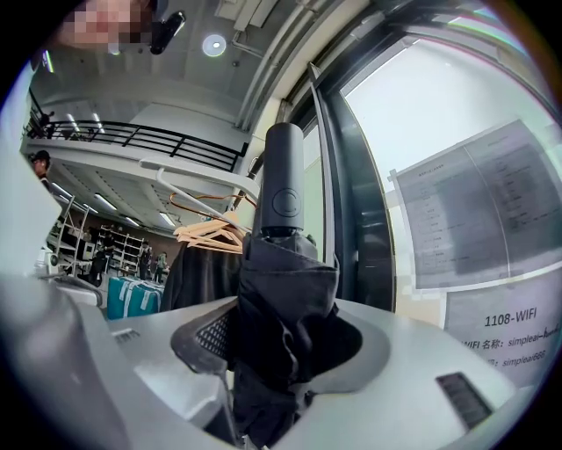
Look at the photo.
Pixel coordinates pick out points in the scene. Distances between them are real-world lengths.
The direct distance between the spot at pixel [289, 319] and the spot at pixel [234, 156] works out to 323.3 centimetres.
The distance from the camera to the spot at pixel [309, 197] is 71.0 centimetres.
The distance from the spot at pixel [309, 197] to the spot at pixel [241, 127] is 364.1 centimetres.
